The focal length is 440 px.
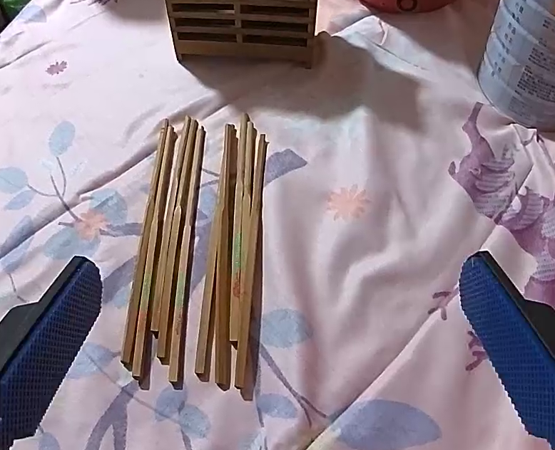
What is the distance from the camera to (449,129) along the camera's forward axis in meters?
0.372

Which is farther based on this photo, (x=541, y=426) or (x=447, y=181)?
(x=447, y=181)

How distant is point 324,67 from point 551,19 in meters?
0.224

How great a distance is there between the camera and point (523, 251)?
0.307 metres

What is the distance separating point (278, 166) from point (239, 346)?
15.0 cm

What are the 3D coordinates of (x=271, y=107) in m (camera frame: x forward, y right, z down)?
(0.387, -0.006, -0.106)

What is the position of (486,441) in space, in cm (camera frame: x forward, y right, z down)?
(23.7, 13.0, 14.8)

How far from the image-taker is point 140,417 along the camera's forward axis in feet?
0.833

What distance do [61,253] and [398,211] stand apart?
262 millimetres

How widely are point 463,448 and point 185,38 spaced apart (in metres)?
0.422

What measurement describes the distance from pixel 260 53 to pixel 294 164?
0.130m

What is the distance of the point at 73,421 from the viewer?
0.249m

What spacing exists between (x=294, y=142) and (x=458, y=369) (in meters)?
0.223

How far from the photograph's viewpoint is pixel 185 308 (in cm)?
29.3

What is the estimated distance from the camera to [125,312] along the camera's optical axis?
0.291 metres

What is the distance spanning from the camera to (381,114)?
1.243 ft

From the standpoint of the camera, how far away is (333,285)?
30.1 cm

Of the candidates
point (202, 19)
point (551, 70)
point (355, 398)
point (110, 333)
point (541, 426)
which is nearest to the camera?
point (541, 426)

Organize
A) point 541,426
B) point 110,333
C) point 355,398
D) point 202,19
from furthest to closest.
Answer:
point 202,19 → point 110,333 → point 355,398 → point 541,426

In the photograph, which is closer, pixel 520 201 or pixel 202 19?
pixel 520 201

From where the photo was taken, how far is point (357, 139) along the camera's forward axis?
1.198 ft

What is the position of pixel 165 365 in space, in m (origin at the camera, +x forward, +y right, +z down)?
(0.274, -0.073, 0.095)

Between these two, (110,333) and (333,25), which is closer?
(110,333)
